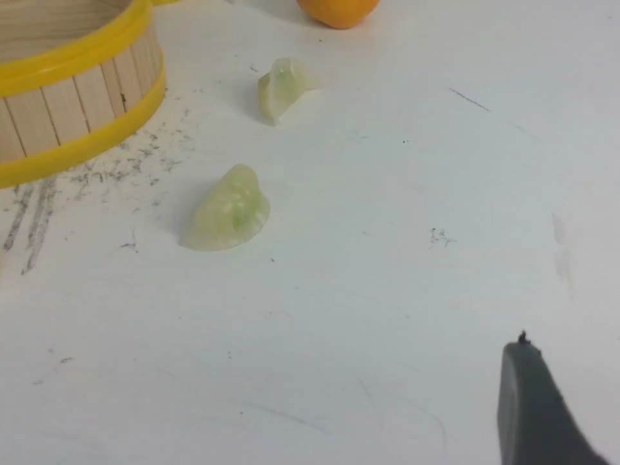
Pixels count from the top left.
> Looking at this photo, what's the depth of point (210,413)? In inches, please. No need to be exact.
9 in
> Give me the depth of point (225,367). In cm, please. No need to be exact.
25 cm
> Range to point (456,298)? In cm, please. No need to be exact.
28 cm
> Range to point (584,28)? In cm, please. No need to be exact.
50 cm
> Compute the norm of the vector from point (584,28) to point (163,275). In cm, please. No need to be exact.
42 cm
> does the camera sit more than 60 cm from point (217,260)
No
